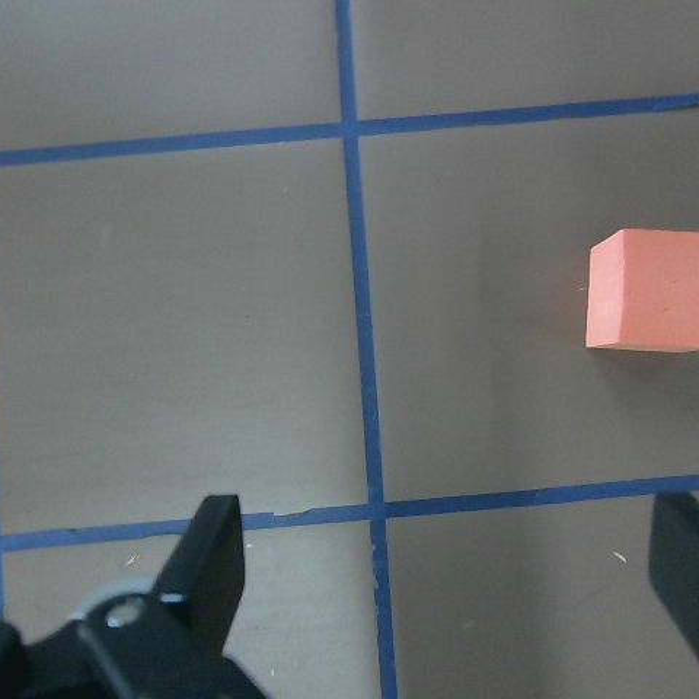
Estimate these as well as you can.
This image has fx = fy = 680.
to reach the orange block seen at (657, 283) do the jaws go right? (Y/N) Y.
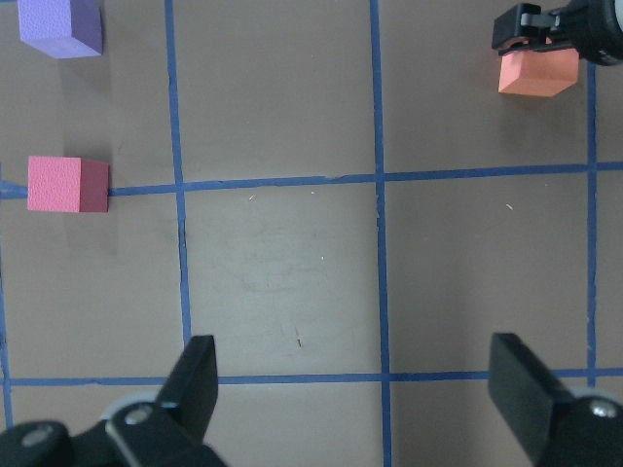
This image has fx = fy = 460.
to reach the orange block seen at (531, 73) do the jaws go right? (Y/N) Y.
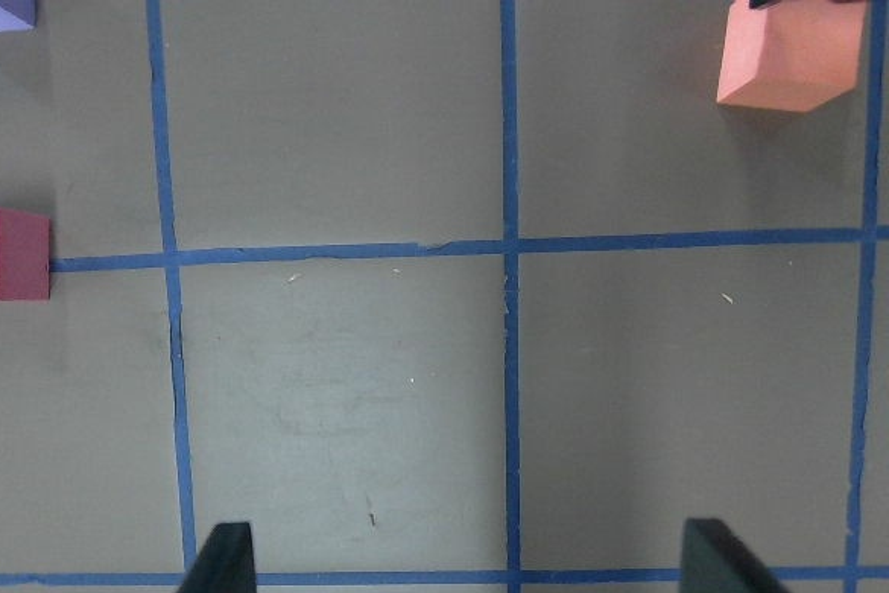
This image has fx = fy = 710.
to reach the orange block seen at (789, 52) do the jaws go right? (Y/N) Y.
